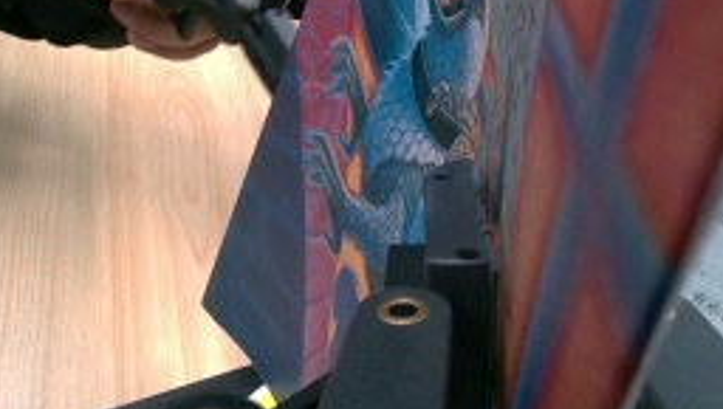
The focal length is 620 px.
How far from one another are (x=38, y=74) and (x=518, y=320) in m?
0.443

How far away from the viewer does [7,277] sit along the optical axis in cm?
30.5

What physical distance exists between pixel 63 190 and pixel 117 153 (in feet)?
0.140

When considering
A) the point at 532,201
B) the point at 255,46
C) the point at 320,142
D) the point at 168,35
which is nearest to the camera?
the point at 532,201

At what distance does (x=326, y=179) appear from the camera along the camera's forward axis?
158 millimetres

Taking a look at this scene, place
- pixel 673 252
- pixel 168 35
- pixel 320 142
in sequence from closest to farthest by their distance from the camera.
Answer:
1. pixel 673 252
2. pixel 320 142
3. pixel 168 35

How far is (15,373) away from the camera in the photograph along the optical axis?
0.888ft

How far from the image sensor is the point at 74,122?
40.3 centimetres

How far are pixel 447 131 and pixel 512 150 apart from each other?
4.4cm

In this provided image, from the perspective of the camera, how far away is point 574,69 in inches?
2.07

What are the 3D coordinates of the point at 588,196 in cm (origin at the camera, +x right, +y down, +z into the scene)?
(1.9, -0.1, 5.0)

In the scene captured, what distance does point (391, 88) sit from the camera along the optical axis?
0.419 ft

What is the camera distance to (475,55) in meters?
0.101

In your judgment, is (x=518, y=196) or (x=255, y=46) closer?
(x=518, y=196)

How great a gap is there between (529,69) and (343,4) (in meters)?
0.079

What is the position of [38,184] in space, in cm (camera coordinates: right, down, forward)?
(-17.3, -1.2, 35.6)

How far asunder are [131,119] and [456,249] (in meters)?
0.378

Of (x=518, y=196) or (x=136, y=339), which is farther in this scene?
(x=136, y=339)

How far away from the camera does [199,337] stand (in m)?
0.301

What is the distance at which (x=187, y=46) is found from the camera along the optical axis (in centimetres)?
28.8

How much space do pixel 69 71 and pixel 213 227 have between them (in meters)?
0.179

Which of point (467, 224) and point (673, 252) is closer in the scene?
point (673, 252)

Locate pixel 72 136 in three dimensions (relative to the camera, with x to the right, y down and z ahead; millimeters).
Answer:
(-172, -42, 392)
